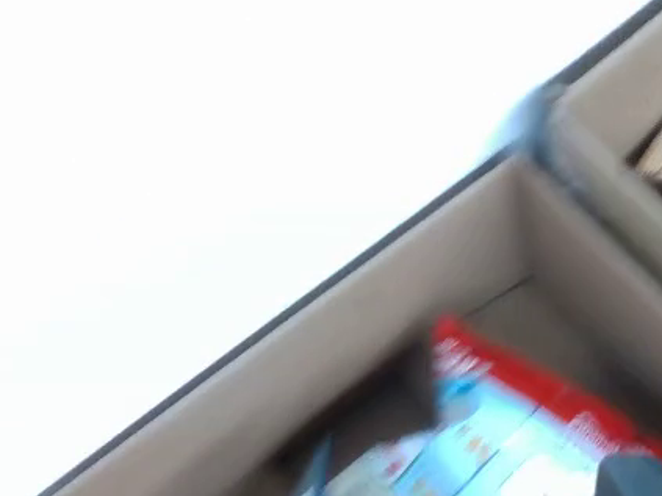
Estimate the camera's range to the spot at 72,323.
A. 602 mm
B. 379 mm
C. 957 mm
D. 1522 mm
B.
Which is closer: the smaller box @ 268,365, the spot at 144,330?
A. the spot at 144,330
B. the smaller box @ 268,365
A.
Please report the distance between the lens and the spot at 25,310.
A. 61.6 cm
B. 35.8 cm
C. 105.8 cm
B.
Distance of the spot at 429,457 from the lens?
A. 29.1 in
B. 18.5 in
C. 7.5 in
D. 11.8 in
B.
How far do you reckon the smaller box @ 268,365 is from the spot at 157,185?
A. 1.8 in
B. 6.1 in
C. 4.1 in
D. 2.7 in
B.
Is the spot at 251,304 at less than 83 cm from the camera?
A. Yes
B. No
A.
